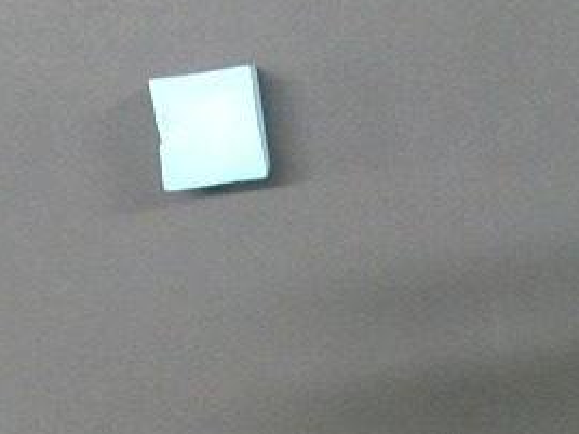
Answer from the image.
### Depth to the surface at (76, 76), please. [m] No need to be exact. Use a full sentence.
The surface at (76, 76) is at a depth of 0.52 metres.

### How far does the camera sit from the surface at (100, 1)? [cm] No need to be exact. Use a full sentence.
Relative to the camera, the surface at (100, 1) sits at a depth of 51 centimetres.

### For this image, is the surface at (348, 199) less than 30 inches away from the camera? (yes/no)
Yes.

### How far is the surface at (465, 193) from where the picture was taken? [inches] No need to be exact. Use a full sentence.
From the lens, the surface at (465, 193) is about 21 inches away.

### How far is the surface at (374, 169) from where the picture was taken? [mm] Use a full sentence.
The range from the camera to the surface at (374, 169) is 527 millimetres.

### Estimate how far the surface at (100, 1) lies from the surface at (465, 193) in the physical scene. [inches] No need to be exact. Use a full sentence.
Measured point to point, the surface at (465, 193) and the surface at (100, 1) are 10 inches apart.

